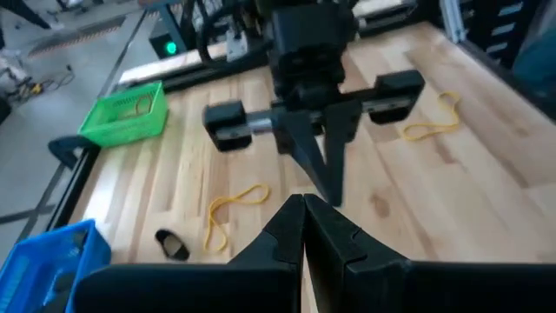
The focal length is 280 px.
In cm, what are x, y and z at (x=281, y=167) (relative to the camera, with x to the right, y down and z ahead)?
(0.2, 1.3, 42.4)

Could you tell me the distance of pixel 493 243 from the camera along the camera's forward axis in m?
0.289

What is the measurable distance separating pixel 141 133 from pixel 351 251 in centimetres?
55.8

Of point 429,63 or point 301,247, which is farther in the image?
point 429,63

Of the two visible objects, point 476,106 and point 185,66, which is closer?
point 476,106

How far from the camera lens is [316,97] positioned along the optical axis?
22.6 centimetres

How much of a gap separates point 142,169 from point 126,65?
9.969 ft

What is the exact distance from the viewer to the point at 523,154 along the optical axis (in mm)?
345

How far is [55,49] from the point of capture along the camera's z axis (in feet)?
12.543

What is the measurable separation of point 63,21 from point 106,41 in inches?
67.09

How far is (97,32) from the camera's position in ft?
12.916

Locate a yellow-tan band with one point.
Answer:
(231,213)

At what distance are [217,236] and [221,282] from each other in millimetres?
355

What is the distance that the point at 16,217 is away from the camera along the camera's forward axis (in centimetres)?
183.6

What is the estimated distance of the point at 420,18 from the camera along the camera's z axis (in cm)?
58.8

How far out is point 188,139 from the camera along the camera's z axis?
0.522 metres

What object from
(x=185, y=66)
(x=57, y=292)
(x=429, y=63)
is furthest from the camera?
(x=185, y=66)

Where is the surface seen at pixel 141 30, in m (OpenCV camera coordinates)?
(-1.781, -1.642, 3.582)
